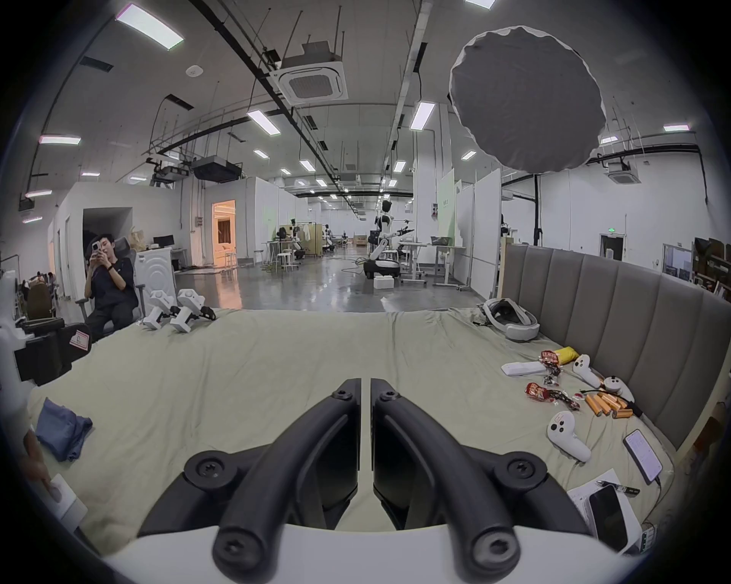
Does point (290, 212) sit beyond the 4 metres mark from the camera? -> Yes.
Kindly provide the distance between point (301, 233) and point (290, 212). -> Somewhere around 1.06 metres.
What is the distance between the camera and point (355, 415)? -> Close to 0.08 metres.
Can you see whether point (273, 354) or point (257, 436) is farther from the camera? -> Point (273, 354) is the more distant one.
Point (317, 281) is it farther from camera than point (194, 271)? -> No.
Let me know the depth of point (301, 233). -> About 6.80 metres.
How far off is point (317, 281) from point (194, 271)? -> They're about 4.73 metres apart.
